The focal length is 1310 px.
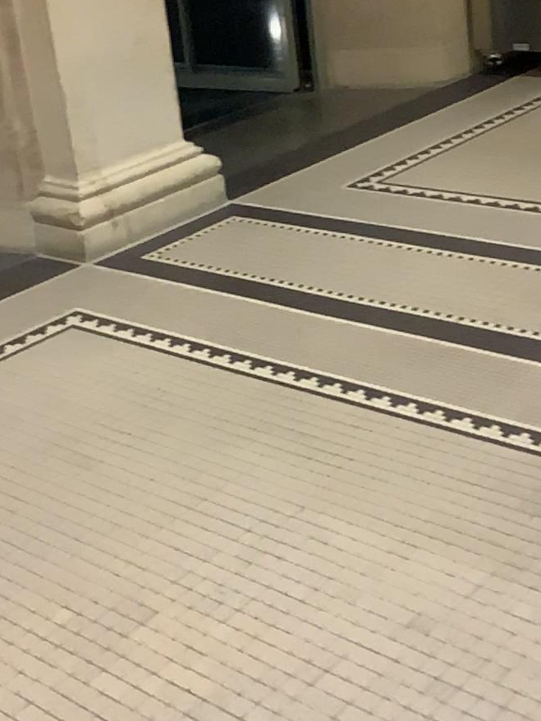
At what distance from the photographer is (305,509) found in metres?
2.85

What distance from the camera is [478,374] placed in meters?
3.35

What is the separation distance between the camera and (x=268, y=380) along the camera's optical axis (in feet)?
11.4

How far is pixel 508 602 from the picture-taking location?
2454 millimetres

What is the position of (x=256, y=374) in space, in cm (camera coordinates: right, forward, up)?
(-4, 351, -4)

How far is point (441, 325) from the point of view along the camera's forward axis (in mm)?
3658

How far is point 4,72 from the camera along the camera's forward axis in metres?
4.49

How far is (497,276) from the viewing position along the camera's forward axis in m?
3.94

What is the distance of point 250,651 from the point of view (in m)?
2.41

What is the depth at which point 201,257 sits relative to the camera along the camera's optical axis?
4.39 m
